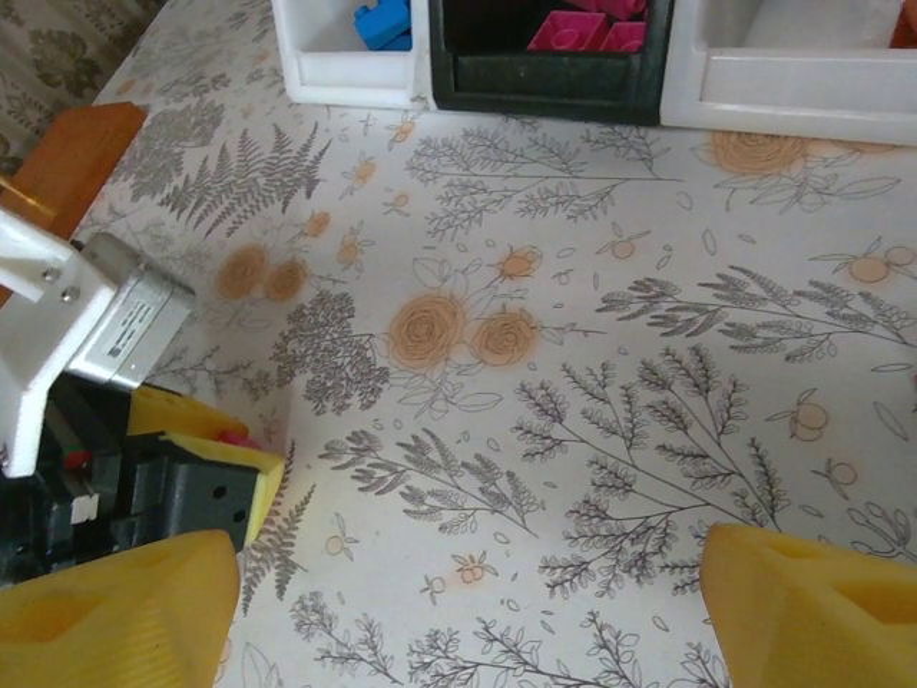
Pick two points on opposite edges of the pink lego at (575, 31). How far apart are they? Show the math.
True span ≈ 3.6 cm
Opposite edges: (538, 31), (606, 31)
Apparent span = 606 - 538 = 68 px
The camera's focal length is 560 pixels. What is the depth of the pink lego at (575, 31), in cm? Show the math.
Depth = focal length * true span / apparent span = 560 * 3.6 / 68 = 29.6 cm
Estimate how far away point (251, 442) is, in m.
0.278
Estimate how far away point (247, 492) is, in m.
0.217
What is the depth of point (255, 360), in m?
0.307
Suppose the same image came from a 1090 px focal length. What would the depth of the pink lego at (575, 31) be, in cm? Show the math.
Depth = focal length * true span / apparent span = 1090 * 3.6 / 68 = 57.7 cm
